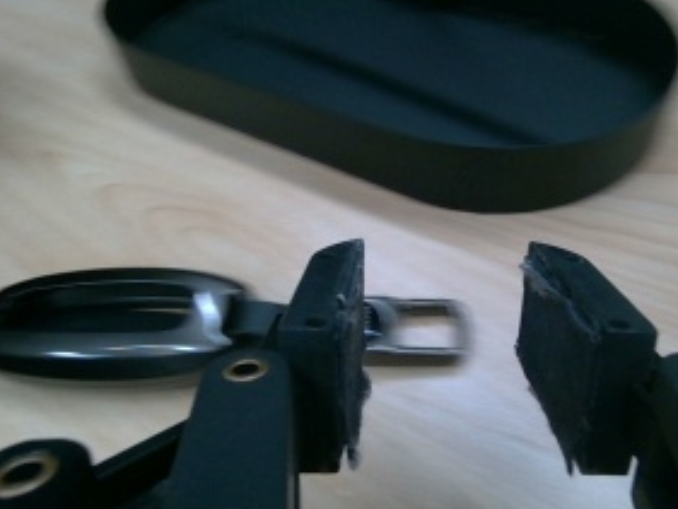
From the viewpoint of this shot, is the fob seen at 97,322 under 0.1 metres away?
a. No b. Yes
a.
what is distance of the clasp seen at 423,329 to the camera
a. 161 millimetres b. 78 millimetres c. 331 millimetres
a.
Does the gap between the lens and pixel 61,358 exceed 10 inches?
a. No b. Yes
a.
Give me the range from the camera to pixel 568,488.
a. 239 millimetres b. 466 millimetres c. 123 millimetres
c.
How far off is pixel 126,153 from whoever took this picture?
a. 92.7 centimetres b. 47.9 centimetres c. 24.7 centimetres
c.
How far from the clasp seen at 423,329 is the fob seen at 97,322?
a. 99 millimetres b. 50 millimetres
a.
